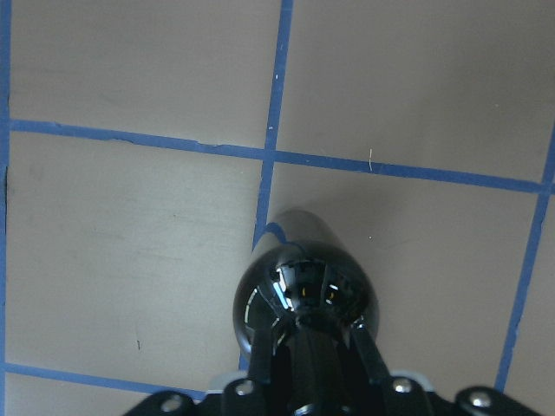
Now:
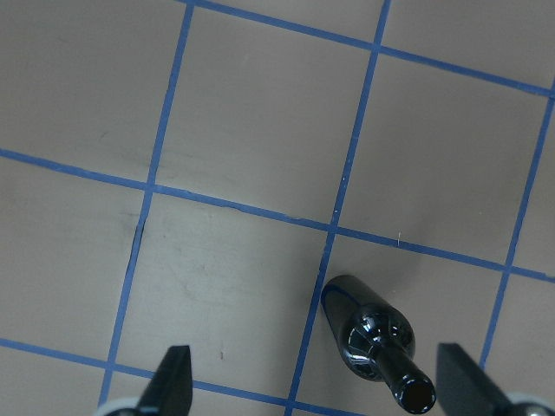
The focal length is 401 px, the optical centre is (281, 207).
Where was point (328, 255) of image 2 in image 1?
[267, 194]
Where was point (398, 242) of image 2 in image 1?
[370, 164]
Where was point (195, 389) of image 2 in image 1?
[110, 389]
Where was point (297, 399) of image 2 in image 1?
hidden
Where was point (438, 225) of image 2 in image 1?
[430, 132]
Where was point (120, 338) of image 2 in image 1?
[6, 331]
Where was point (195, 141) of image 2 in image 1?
[53, 48]
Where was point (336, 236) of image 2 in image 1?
[276, 164]
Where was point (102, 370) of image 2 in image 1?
out of view
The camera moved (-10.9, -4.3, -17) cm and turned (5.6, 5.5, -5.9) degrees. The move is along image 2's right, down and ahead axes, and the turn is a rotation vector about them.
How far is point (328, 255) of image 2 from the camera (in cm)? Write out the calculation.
In image 1: (267, 194)
Lens distortion: small
Corrected for the turn = (267, 194) rotated by (-5.6, -5.5, 5.9) degrees = (228, 230)
Disparity in x = 228 − 328 = -100 px
Pixels from centre = 228 − 281 = -53 px
Depth = (focal length × move right − pixels from centre × move ahead) / disparity = (401 × (-10.9) − (-53) × (-17)) / (-100) = (-4370.9 − 901) / (-100) = -5271.9 / (-100) = 52.7 cm
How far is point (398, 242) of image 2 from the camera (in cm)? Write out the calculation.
In image 1: (370, 164)
Lens distortion: small
Corrected for the turn = (370, 164) rotated by (-5.6, -5.5, 5.9) degrees = (332, 211)
Disparity in x = 332 − 398 = -66 px
Pixels from centre = 332 − 281 = 51 px
Depth = (focal length × move right − pixels from centre × move ahead) / disparity = (401 × (-10.9) − 51 × (-17)) / (-66) = (-4370.9 − (-867)) / (-66) = -3503.9 / (-66) = 53.1 cm
